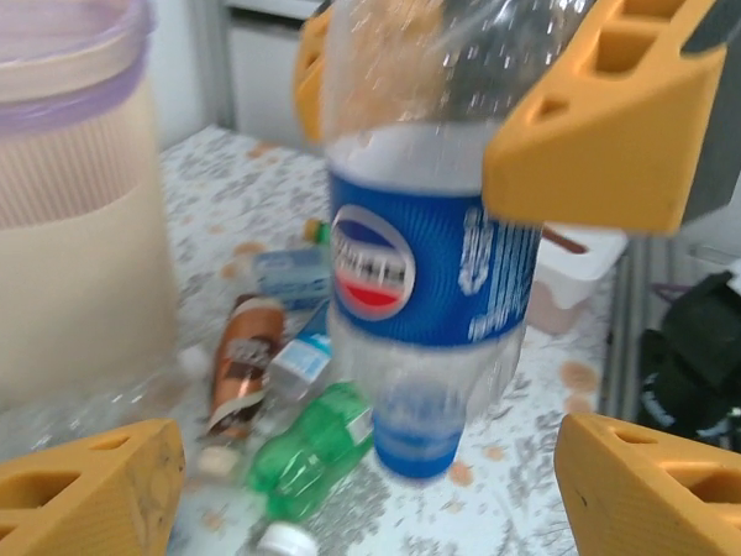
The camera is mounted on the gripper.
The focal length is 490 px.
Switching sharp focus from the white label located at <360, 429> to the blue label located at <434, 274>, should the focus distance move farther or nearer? nearer
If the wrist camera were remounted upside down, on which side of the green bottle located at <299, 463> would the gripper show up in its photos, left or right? left
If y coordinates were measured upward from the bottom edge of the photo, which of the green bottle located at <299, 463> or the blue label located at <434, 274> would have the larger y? the blue label
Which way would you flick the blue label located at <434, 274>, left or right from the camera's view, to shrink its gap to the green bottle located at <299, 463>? left
